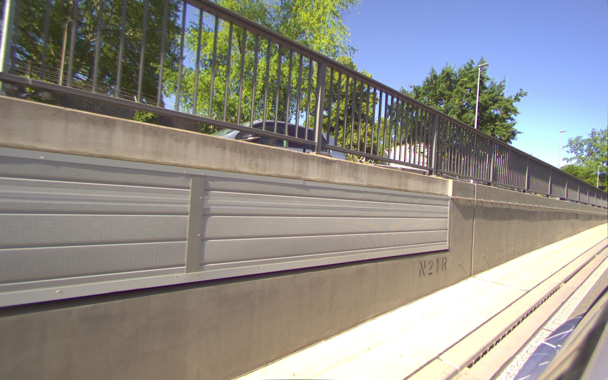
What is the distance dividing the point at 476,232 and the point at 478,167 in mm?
1241

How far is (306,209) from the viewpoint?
9.26ft

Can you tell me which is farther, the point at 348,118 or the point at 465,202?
the point at 465,202

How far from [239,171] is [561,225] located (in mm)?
10915

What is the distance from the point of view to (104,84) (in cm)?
198

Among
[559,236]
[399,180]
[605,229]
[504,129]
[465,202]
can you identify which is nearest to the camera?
[399,180]

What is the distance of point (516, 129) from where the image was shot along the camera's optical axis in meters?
37.3

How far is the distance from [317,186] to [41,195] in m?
1.99

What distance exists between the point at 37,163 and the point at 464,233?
5297 millimetres

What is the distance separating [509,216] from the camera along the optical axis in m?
6.37

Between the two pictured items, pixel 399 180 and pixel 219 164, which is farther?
pixel 399 180

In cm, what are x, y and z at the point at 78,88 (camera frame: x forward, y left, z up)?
(187, 132, 56)

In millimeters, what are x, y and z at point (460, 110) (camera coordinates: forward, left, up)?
(37330, -19077, 8648)

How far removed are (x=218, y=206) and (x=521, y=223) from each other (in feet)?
23.5

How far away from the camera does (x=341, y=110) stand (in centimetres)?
339

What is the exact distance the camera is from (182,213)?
2119 millimetres

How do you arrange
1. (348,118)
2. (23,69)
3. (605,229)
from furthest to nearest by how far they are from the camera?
(605,229) → (348,118) → (23,69)

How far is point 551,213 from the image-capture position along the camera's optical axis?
28.2ft

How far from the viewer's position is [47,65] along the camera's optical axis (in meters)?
1.82

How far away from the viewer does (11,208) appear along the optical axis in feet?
5.10

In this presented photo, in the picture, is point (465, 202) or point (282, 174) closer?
point (282, 174)

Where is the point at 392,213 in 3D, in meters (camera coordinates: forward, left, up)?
(3.73, -1.10, -0.31)

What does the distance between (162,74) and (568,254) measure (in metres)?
9.12
